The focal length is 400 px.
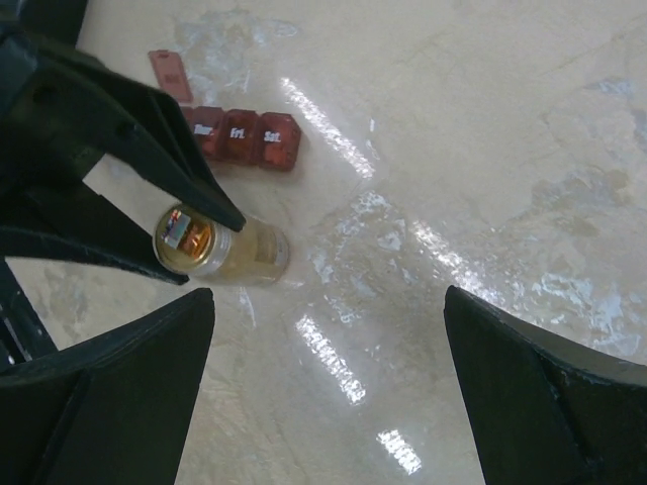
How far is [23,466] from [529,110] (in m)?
0.306

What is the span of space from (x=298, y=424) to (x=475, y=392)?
0.657 ft

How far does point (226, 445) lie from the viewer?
29.7cm

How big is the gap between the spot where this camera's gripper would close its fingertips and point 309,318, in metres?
0.147

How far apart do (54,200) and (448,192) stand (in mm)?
232

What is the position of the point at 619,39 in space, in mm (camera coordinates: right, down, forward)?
(191, -139, 262)

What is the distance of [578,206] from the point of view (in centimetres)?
25.7

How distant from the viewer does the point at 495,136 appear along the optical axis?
0.899 ft

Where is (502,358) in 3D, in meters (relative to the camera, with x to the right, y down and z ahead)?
(0.043, 0.027, 0.099)

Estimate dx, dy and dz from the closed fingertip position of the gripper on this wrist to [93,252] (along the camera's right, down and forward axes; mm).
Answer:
(-109, -16, 33)

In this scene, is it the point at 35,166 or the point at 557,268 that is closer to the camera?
the point at 35,166

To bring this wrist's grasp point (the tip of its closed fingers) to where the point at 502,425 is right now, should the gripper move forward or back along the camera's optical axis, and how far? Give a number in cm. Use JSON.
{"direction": "back", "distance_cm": 5.1}

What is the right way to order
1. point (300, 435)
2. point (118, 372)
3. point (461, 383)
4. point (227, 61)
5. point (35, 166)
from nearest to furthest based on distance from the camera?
point (118, 372), point (461, 383), point (35, 166), point (300, 435), point (227, 61)

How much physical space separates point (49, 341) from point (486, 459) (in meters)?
0.388

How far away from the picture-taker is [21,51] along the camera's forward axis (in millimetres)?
116

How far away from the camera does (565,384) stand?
73 mm

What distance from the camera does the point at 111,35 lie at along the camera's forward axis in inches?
14.39

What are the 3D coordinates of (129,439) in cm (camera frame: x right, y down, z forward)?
(-4.5, 4.2, 8.7)

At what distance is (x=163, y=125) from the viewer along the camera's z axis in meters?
0.187

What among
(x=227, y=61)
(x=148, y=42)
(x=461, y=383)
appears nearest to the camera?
(x=461, y=383)

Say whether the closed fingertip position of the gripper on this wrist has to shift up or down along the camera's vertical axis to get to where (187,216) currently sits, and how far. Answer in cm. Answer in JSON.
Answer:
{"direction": "up", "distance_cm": 3.5}

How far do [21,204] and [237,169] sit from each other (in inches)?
6.62

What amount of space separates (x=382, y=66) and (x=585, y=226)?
0.598 feet

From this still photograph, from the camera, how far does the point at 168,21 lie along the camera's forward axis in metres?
0.352

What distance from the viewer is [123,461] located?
0.085m

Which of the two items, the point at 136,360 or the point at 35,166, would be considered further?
the point at 35,166
